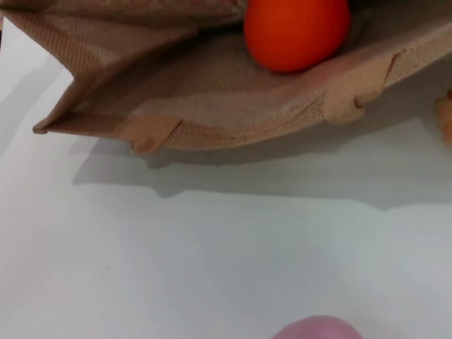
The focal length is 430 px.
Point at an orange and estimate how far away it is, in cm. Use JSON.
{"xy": [291, 34], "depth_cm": 30.7}
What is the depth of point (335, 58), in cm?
31.4
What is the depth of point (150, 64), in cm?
37.6
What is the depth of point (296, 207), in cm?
27.9
